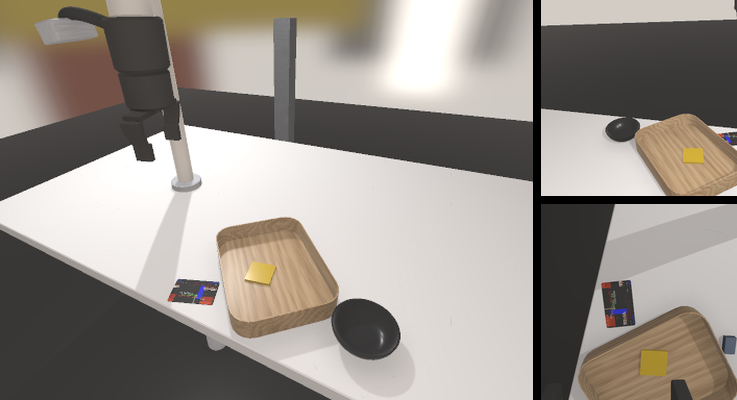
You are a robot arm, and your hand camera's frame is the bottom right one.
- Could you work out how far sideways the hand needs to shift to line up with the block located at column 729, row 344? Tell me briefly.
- Best guess: 19 centimetres to the right.
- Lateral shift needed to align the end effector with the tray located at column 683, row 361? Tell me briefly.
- Estimate: 11 centimetres to the right.
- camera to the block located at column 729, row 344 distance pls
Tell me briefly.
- Roughly 43 centimetres from the viewpoint.
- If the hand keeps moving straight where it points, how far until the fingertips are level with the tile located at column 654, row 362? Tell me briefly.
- 27 centimetres from the fingertips.
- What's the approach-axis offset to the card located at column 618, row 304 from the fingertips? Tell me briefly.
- 28 centimetres from the fingertips.
